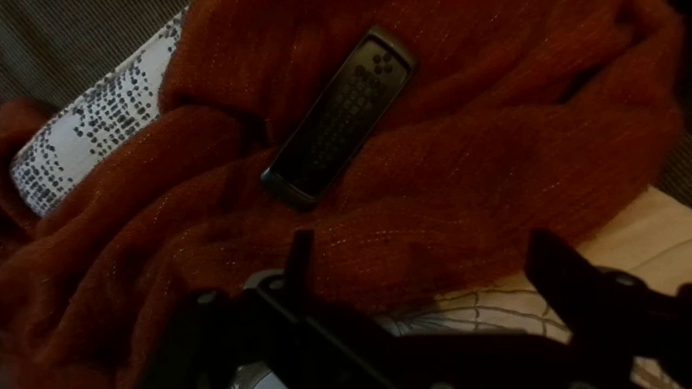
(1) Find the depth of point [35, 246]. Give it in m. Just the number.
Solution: 0.356
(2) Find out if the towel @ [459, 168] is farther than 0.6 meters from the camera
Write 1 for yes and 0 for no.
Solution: 0
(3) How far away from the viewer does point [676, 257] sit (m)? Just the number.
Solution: 0.236
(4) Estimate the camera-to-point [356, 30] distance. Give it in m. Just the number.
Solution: 0.311
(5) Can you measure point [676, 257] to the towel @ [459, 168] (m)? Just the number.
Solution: 0.137
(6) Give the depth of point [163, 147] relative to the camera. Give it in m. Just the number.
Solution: 0.316
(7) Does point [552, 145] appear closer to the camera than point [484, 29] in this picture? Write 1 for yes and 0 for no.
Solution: 1
